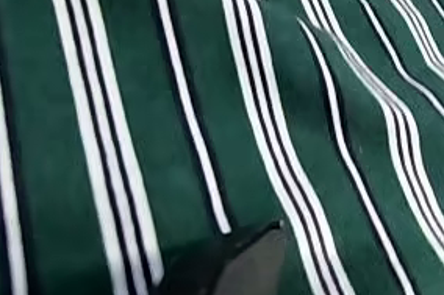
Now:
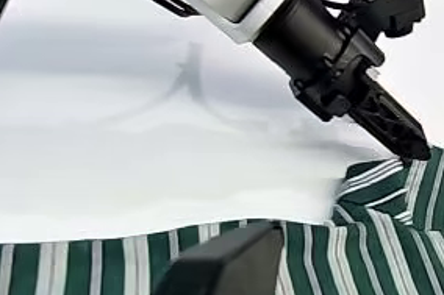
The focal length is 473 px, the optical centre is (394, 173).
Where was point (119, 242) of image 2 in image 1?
out of view
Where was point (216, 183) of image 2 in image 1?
out of view
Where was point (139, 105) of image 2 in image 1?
out of view
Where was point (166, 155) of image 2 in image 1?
out of view
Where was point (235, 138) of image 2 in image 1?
out of view
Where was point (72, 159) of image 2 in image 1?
out of view
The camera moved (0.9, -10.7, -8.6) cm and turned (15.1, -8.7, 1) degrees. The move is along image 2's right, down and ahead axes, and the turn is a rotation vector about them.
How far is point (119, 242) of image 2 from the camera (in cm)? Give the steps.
Same point in image 1: out of view, so can't triangulate
Depth by eye ≈ 26.0 cm
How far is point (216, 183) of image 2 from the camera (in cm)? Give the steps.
Same point in image 1: out of view, so can't triangulate
Depth by eye ≈ 31.1 cm
